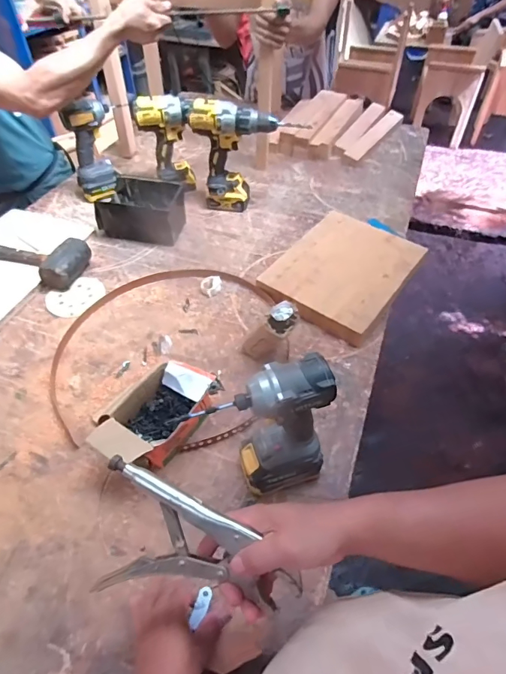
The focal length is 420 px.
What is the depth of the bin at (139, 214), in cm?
106.3
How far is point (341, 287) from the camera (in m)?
0.928
